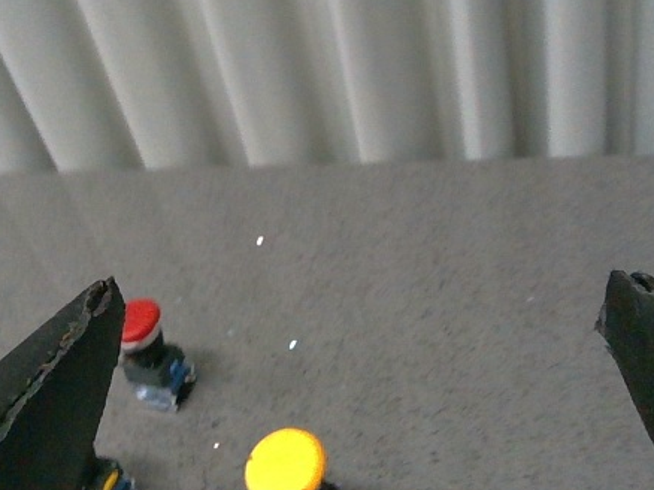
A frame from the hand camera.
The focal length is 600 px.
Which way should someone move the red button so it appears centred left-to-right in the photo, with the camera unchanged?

right

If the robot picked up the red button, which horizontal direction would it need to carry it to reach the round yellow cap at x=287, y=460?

right

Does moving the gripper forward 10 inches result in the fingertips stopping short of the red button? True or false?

false

